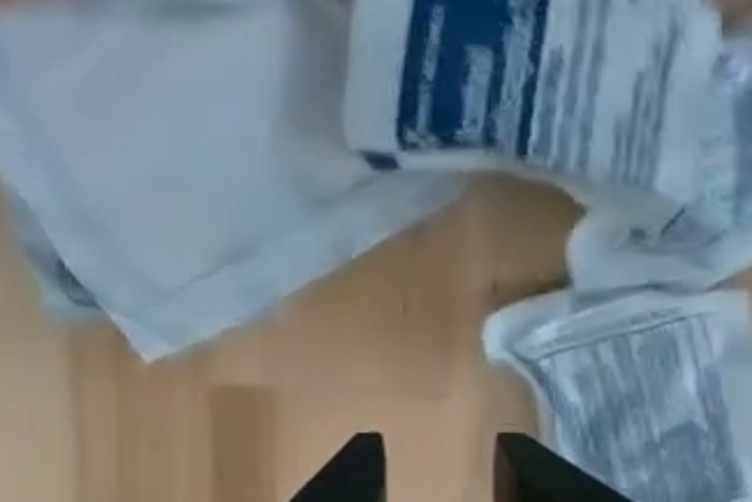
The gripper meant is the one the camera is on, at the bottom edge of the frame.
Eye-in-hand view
**tool tip to the printed packet at <644, 405>, distance please
A: 4.5 cm
B: 9.1 cm**
A: 4.5 cm

